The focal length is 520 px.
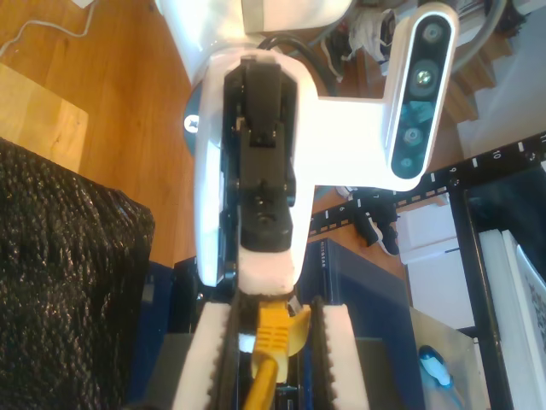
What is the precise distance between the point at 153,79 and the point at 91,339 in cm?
190.0

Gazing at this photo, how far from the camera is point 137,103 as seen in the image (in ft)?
7.14

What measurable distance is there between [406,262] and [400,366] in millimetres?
3235

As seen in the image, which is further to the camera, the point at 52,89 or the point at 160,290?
the point at 52,89

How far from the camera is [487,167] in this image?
51.9cm

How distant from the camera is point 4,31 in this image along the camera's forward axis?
5.761ft

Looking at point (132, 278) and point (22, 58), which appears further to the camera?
point (22, 58)

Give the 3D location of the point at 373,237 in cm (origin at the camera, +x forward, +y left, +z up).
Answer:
(329.1, -59.5, -21.5)

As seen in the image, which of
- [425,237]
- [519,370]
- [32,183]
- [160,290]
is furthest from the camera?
[425,237]

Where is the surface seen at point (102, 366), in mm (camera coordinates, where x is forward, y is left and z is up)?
(572, 193, -178)

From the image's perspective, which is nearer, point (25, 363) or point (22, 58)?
point (25, 363)

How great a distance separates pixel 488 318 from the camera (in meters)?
0.49

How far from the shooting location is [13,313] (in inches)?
19.95

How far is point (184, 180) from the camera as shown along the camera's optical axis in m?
2.27

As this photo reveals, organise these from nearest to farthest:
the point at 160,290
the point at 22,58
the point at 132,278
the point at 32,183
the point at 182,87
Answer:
the point at 32,183 < the point at 132,278 < the point at 160,290 < the point at 22,58 < the point at 182,87

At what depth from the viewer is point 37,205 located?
557mm

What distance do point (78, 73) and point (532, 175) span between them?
6.006 feet

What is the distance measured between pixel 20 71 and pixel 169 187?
695 millimetres

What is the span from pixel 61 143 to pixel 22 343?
0.33 metres

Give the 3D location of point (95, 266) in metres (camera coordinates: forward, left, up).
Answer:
(0.596, 0.209, -0.072)

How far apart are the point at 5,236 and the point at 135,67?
1848 millimetres

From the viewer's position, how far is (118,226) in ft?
2.09

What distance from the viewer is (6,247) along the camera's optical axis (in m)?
0.52
